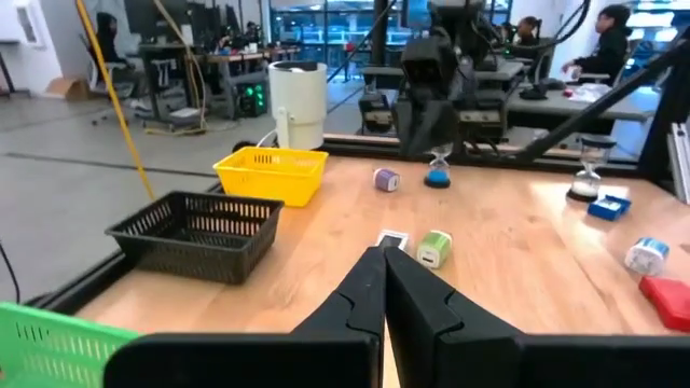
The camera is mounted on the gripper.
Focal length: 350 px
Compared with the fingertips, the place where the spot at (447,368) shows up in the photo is lower.
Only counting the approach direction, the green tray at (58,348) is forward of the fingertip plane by 8.9 cm.
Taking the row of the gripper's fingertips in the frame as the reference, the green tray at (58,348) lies below it.
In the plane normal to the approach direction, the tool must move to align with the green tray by 20.8 cm to the left and 12.2 cm down.
